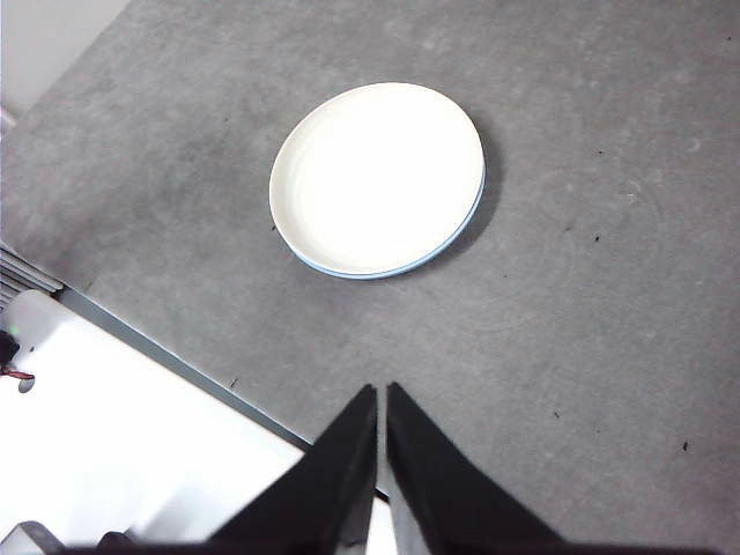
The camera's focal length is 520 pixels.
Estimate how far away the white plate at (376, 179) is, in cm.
47.3
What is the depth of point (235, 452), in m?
0.43
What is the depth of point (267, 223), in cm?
52.9
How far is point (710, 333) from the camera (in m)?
0.37
